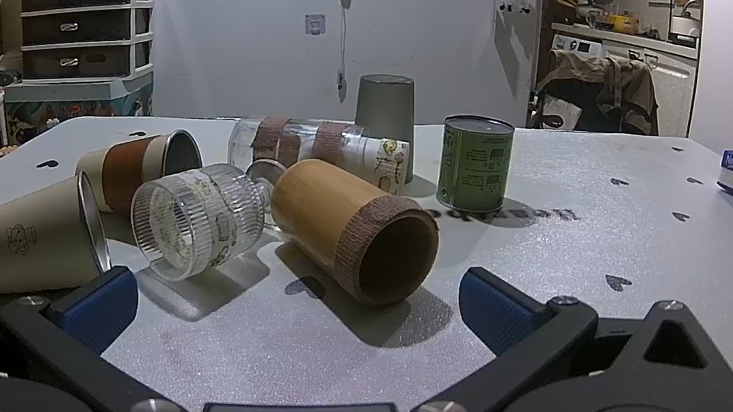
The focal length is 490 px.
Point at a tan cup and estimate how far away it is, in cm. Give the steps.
Pixel: (330, 212)
Edges: (320, 266), (382, 191)
Apparent span = √((382 − 320)² + (266 − 191)²) = 97 px
Actual span ≈ 6.5 cm
Distance from the camera = focal length × actual span ÷ apparent span = 490 × 6.5 ÷ 97 = 32.8 cm
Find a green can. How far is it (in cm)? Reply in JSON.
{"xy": [475, 153], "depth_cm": 45.0}
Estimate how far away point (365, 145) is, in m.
0.460
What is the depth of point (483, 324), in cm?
12.1
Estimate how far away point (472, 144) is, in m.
0.449
